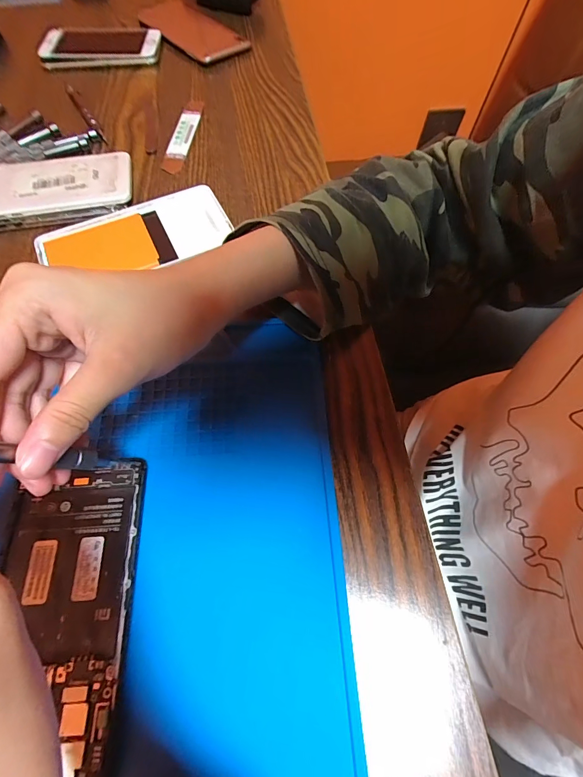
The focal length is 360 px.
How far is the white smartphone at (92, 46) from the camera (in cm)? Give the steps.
Opposite edges: (37, 49), (161, 45)
True size parallel to the image plane ≈ 14.8 cm
Apparent size = sqrt((161 - 37)^2 + (49 - 45)^2) = 124 px
Depth = focal length * true size / apparent size = 360 * 14.8 / 124 = 43.0 cm
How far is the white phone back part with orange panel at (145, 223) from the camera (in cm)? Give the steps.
Opposite edges: (41, 264), (222, 209)
True size parallel to the image plane ≈ 15.9 cm
Apparent size = sqrt((222 - 41)^2 + (264 - 209)^2) = 189 px
Depth = focal length * true size / apparent size = 360 * 15.9 / 189 = 30.3 cm
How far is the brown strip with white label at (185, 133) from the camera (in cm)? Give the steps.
Opposite edges: (197, 101), (169, 173)
True size parallel to the image plane ≈ 8.0 cm
Apparent size = sqrt((197 - 169)^2 + (173 - 101)^2) = 77 px
Depth = focal length * true size / apparent size = 360 * 8.0 / 77 = 37.4 cm
